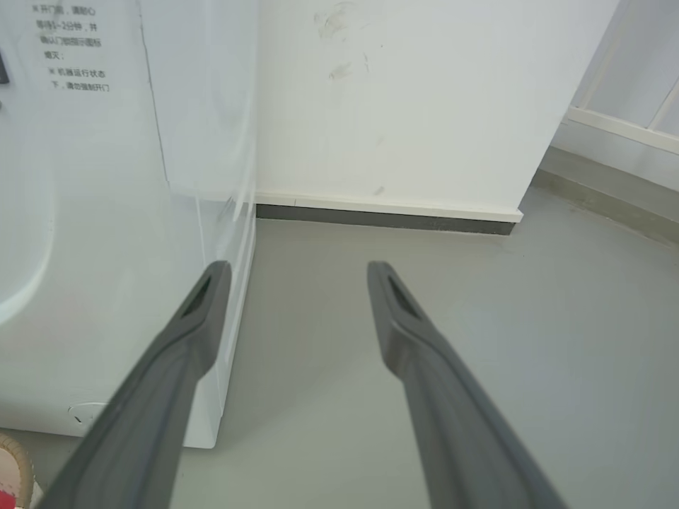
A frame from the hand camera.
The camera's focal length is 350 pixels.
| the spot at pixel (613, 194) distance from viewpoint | 1190 millimeters |
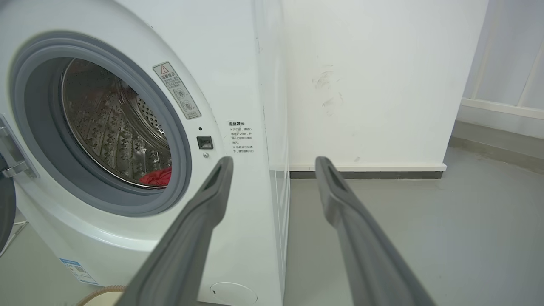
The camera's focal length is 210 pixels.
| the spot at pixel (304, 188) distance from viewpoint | 980 millimeters |
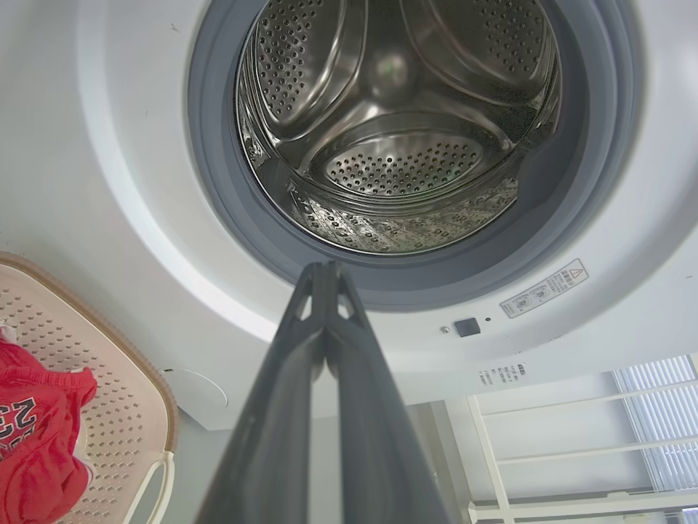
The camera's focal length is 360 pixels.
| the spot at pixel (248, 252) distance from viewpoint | 376 millimeters |
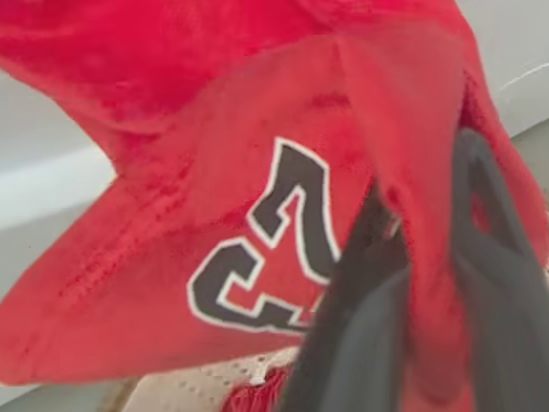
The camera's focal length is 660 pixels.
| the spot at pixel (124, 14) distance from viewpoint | 232 millimeters |
